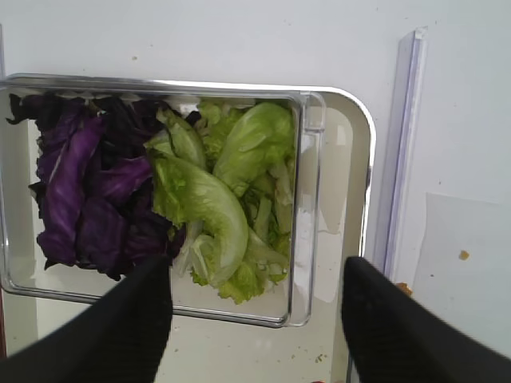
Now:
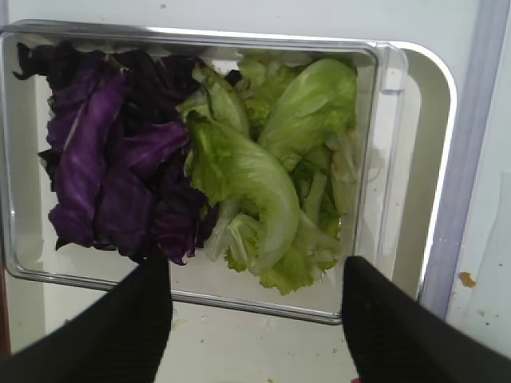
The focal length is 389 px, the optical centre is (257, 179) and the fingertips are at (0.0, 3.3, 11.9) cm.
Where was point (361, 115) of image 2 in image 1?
[295, 148]
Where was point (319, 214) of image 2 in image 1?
[268, 233]
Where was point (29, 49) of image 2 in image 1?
[20, 98]
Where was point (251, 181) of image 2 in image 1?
[205, 206]
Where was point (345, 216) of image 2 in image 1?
[289, 235]
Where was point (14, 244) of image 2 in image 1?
[8, 264]
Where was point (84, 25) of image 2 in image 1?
[67, 78]
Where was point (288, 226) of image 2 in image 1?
[239, 243]
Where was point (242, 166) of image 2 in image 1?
[198, 194]
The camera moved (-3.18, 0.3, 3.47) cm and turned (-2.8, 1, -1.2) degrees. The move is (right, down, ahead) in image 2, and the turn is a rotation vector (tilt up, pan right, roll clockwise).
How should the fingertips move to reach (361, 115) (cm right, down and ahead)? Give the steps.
Match in image 1: (295, 148)
Lens distortion: small
Corrected for the turn = (295, 148) rotated by (2.8, -1, 1.2) degrees = (289, 130)
Disparity in x = 289 - 361 = -72 px
Pixels from centre = 289 - 257 = 32 px
Depth = (focal length * move right - pixels from centre * move ahead) / disparity = (389 * (-3.18) - 32 * 3.47) / (-72) = (-1237.02 - 111.04) / (-72) = -1348.06 / (-72) = 18.7 cm
Right of the camera = (x - centre x) * depth / focal length = (361 - 257) * 18.7 / 389 = 5.0 cm
Down from the camera = (y - centre y) * depth / focal length = (115 - 179) * 18.7 / 389 = -3.1 cm
From the fingertips = (right, down, depth) - fingertips = (5.0, -3.1, 18.7) - (0.0, 3.3, 11.9) = (5.0, -6.4, 6.8) cm
Between the fingers? no
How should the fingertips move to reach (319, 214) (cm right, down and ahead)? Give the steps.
Match in image 1: (268, 233)
Lens distortion: small
Corrected for the turn = (268, 233) rotated by (2.8, -1, 1.2) degrees = (260, 214)
Disparity in x = 260 - 319 = -59 px
Pixels from centre = 260 - 257 = 3 px
Depth = (focal length * move right - pixels from centre * move ahead) / disparity = (389 * (-3.18) - 3 * 3.47) / (-59) = (-1237.02 - 10.41) / (-59) = -1247.43 / (-59) = 21.1 cm
Right of the camera = (x - centre x) * depth / focal length = (319 - 257) * 21.1 / 389 = 3.4 cm
Down from the camera = (y - centre y) * depth / focal length = (214 - 179) * 21.1 / 389 = 1.9 cm
From the fingertips = (right, down, depth) - fingertips = (3.4, 1.9, 21.1) - (0.0, 3.3, 11.9) = (3.4, -1.4, 9.2) cm
Between the fingers? no
